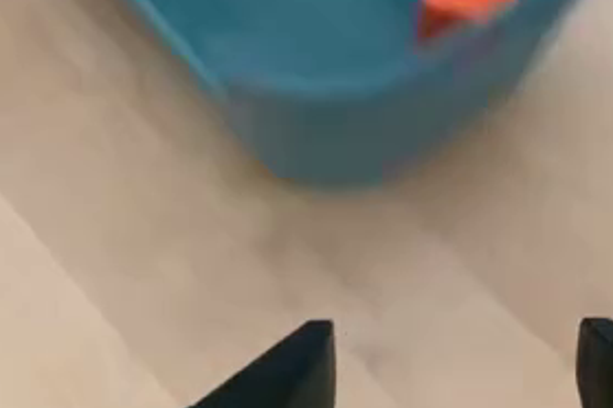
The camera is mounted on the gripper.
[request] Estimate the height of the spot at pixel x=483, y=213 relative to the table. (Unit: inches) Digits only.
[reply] 0.0
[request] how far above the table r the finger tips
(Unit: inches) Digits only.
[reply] 4.1
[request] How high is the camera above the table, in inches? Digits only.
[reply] 8.3
